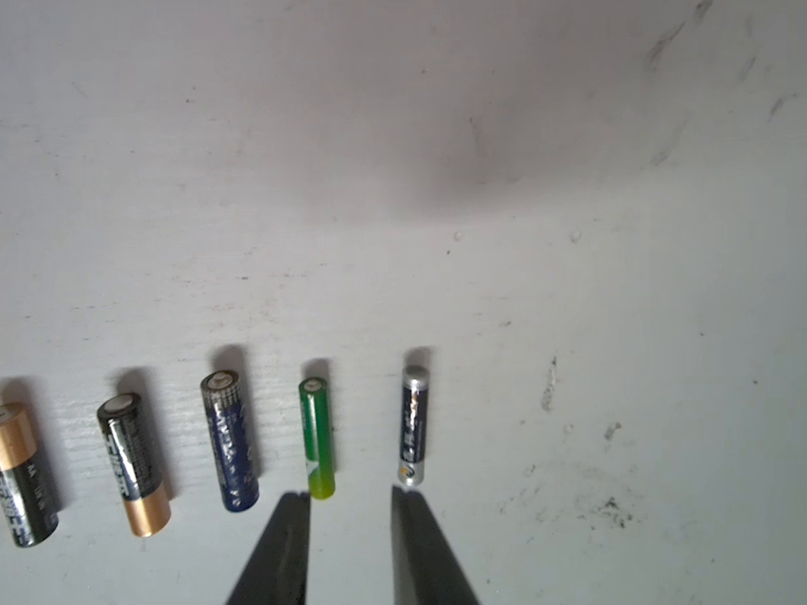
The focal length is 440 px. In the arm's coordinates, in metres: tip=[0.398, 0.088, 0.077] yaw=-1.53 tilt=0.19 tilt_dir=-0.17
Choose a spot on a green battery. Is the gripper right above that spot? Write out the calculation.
Green battery: pixel (317, 444)
Spot straight below the gripper: (339, 362)
Error right in the picture ≈ -0.007 m
Error up in the picture ≈ -0.027 m
Picture right, in the arm's axes = (cos(yaw), sin(yaw)) = (cos(-1.53), sin(-1.53)) = (0.041, -0.999)
Picture up, in the arm's axes = (-sin(yaw), cos(yaw)) = (0.999, 0.041)
Move = error right × picture right + error up × picture up = -0.007 × (0.041, -0.999) + (-0.027) × (0.999, 0.041) = (-0.027, 0.006) m
Target = tip + move = (0.398, 0.088) + (-0.027, 0.006) = (0.371, 0.094) m
Distance to move = √((-0.027)² + 0.006²) = 0.028 m
Lined up (within 0.02 m)? 0.028 ≥ 0.02, so no
